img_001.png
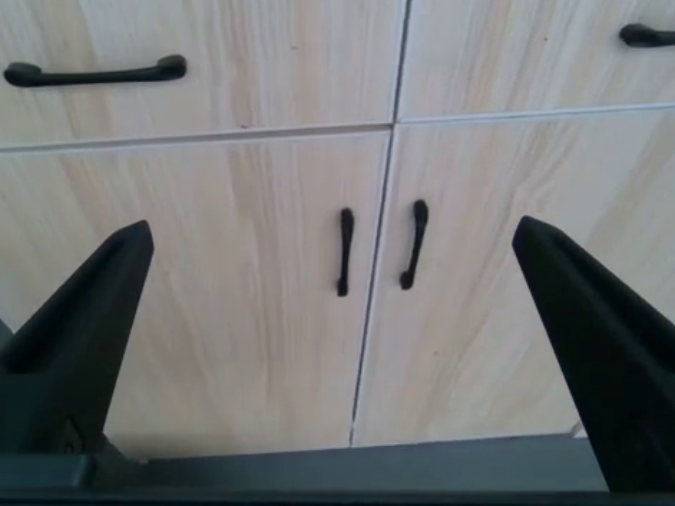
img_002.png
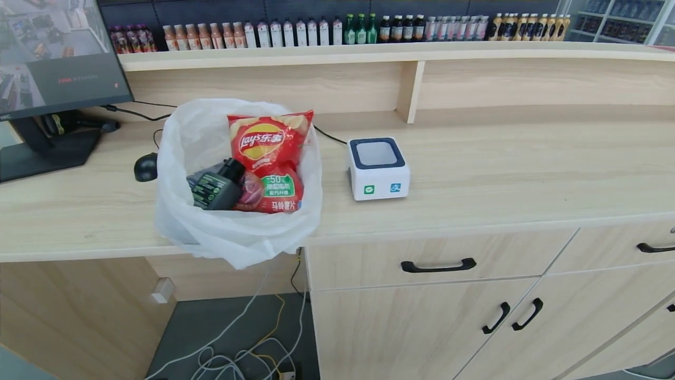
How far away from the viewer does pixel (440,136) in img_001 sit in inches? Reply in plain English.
16.4 inches or so.

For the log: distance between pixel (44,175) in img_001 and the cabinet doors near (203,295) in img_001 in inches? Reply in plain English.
My estimate is 8.6 inches.

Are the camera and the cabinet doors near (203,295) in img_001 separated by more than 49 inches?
no

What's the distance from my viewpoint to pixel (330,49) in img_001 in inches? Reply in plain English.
13.5 inches from the camera.

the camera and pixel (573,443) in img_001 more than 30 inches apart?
yes

